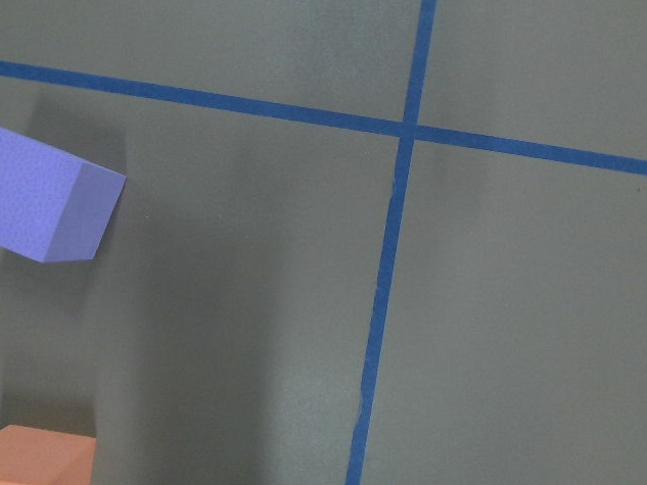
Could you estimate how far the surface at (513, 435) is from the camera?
329 millimeters

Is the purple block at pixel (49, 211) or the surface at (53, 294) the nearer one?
the purple block at pixel (49, 211)

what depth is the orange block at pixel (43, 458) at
289 millimeters

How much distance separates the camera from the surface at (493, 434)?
329 millimeters

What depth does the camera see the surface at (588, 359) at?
329 millimeters

